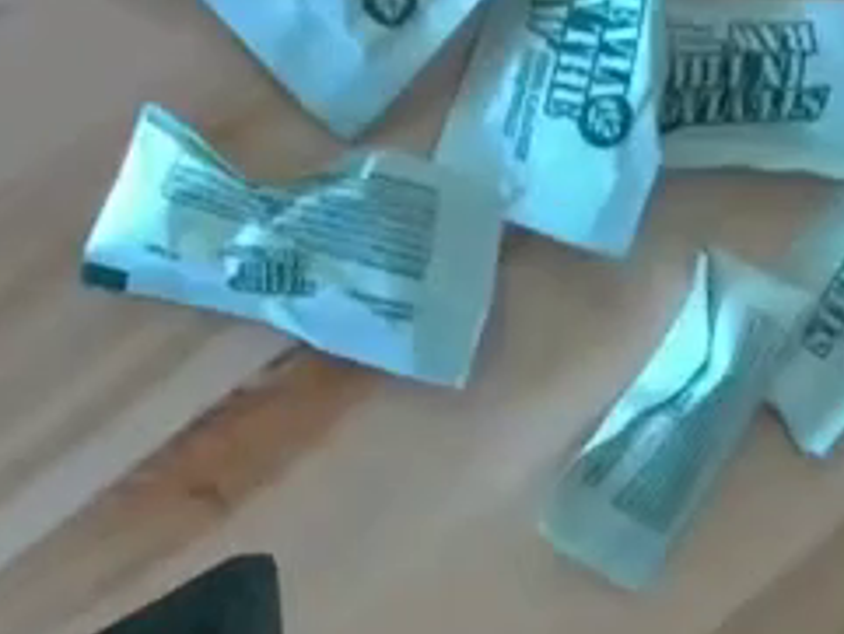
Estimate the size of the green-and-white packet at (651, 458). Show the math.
Real span ≈ 6.0 cm
Opposite edges: (584, 567), (765, 279)
Span in the image = sqrt((765 - 584)^2 + (567 - 279)^2) = 340 px
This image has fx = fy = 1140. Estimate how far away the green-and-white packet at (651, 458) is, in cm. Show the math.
Distance = focal length * real span / span in the image = 1140 * 6.0 / 340 = 20.1 cm
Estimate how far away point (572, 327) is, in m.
0.197
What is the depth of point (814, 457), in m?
0.219
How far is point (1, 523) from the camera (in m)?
0.173
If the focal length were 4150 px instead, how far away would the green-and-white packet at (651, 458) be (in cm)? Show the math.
Distance = focal length * real span / span in the image = 4150 * 6.0 / 340 = 73.2 cm
